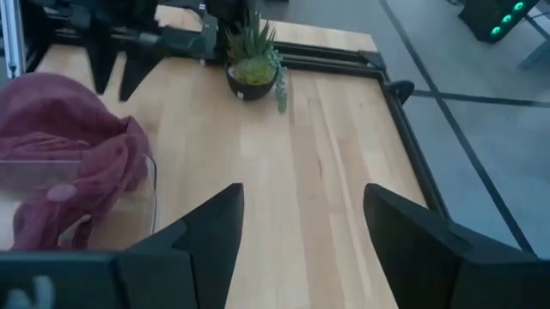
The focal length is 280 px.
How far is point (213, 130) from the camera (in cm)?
50.7
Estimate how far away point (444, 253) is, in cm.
6.0
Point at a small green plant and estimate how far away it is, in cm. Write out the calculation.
Position in the image: (254, 57)
Opposite edges: (232, 71), (281, 57)
Span in pixels = √((281 − 232)² + (71 − 57)²) = 51 px
Real span ≈ 10.2 cm
Distance = focal length × real span ÷ span in pixels = 280 × 10.2 ÷ 51 = 56.0 cm
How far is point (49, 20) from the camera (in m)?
0.54
